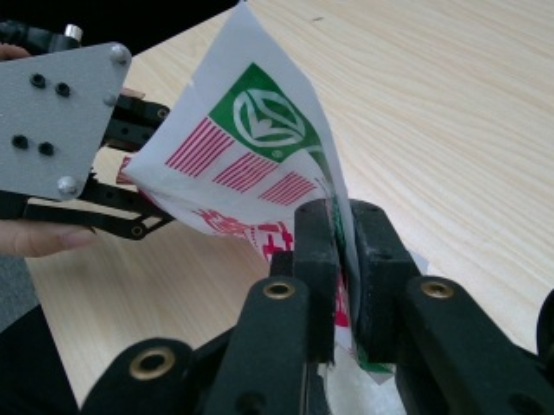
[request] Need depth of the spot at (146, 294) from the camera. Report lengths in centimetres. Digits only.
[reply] 27.4
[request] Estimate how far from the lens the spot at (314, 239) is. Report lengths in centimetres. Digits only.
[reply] 8.6
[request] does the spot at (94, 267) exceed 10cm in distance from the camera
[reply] yes
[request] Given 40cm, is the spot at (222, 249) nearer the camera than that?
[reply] yes
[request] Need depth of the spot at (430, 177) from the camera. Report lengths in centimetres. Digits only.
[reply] 29.0
